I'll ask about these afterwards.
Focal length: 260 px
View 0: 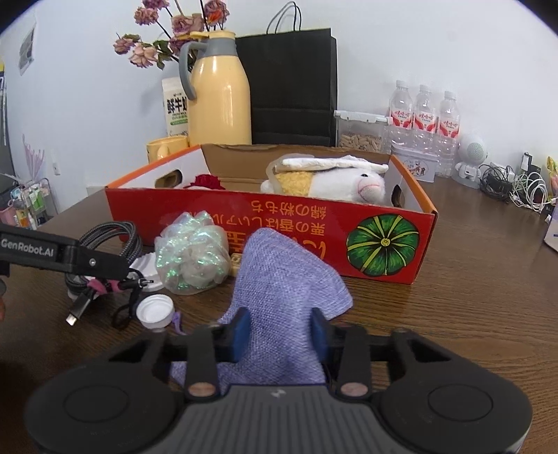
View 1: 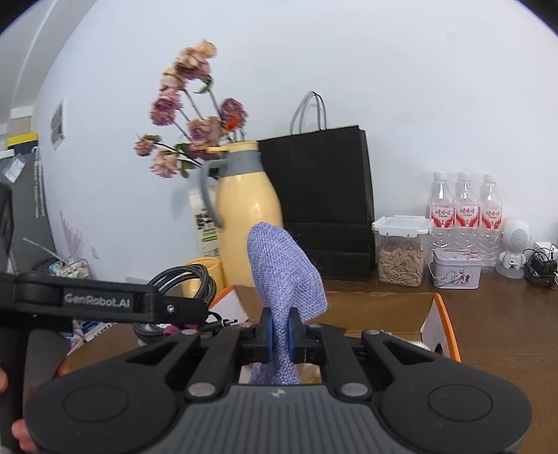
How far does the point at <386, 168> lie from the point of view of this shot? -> 0.558 m
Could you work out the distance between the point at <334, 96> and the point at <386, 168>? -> 0.219 m
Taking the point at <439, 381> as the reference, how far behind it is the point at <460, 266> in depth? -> 0.373 m
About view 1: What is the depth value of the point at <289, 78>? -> 0.577 m
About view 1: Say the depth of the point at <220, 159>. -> 0.455 m
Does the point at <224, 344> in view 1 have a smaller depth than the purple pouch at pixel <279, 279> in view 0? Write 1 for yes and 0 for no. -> 1
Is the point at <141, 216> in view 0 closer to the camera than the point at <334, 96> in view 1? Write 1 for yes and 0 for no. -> 1
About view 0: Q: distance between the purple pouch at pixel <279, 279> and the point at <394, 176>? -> 0.263 m
